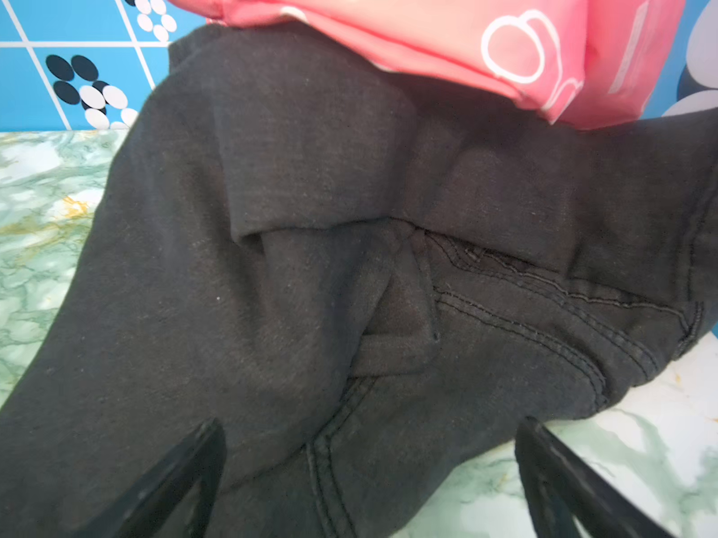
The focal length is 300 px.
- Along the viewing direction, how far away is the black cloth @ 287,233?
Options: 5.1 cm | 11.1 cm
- 11.1 cm
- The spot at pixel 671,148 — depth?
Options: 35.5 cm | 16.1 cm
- 16.1 cm
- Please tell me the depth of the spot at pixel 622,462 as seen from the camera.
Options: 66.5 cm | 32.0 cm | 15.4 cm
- 15.4 cm
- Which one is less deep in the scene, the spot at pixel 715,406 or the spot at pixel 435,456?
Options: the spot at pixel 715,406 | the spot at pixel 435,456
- the spot at pixel 435,456
